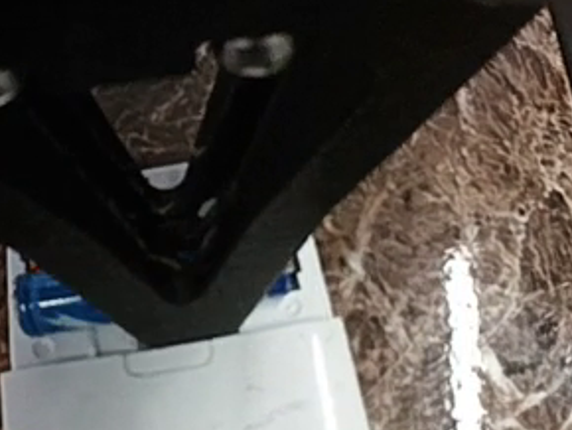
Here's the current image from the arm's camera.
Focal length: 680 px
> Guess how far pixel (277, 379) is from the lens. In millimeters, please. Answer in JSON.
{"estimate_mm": 96}
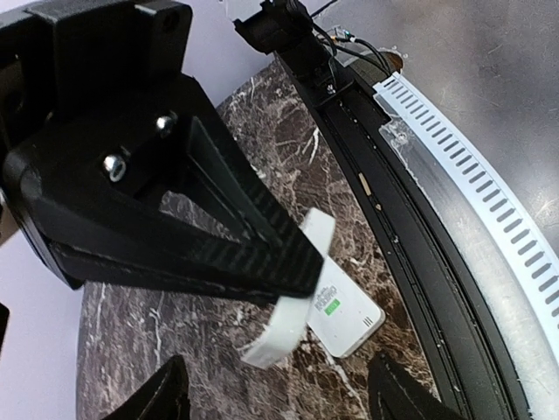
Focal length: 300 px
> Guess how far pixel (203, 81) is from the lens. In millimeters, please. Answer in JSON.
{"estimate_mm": 625}
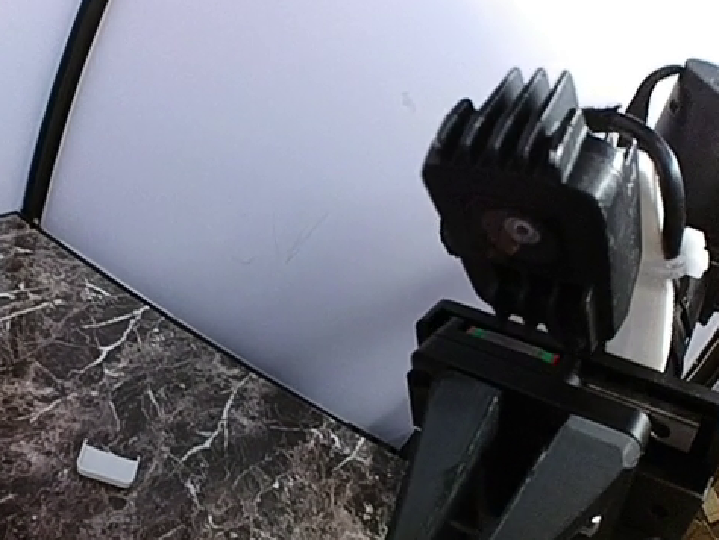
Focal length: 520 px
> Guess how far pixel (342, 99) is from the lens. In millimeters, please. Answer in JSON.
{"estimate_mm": 636}
